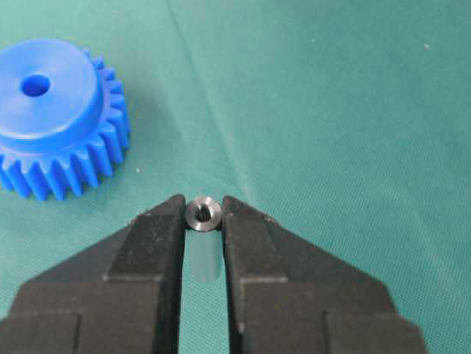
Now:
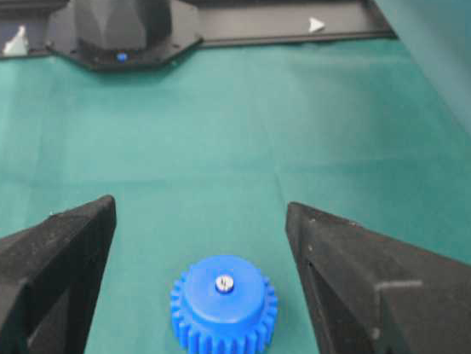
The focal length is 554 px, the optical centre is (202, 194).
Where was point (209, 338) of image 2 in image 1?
[17, 162]
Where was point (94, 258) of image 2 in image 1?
on the gripper
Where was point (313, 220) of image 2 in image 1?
on the gripper
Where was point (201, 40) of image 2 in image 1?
out of view
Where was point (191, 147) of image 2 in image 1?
out of view
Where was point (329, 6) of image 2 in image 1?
out of view
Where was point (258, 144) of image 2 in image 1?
out of view
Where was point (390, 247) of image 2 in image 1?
on the gripper
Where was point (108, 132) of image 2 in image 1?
out of view
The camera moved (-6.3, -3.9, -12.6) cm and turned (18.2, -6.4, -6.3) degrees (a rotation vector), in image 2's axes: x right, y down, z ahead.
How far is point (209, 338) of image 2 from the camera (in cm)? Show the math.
Match in image 1: (17, 162)
Lens distortion: small
Without the rotation = (17, 162) rotated by (-18.2, 6.4, 6.3) degrees = (75, 322)
Parallax in x = 75 - 209 = -134 px
Pixels from centre = 75 - 202 = -127 px
Depth = (focal length * move right - pixels from centre * move ahead) / parallax = (554 * (-6.3) - (-127) * (-12.6)) / (-134) = (-3490.2 - 1600.2) / (-134) = -5090.4 / (-134) = 38.0 cm
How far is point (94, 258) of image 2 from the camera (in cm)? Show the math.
Match in image 1: it moves with the camera, so can't triangulate
Depth by eye ≈ 14.7 cm
